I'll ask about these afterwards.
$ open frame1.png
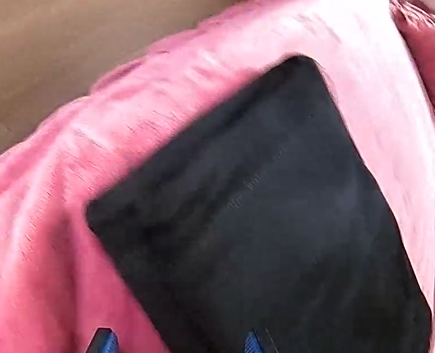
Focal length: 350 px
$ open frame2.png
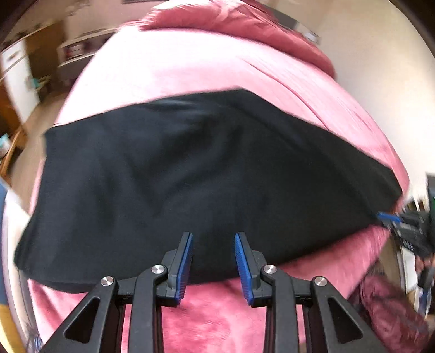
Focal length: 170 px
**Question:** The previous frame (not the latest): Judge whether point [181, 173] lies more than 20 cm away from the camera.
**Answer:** no

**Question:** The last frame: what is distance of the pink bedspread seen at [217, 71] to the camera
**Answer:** 34.1 cm

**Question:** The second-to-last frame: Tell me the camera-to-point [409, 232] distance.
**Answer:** 42.3 cm

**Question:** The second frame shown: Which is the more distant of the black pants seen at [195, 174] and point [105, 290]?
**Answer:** the black pants seen at [195, 174]

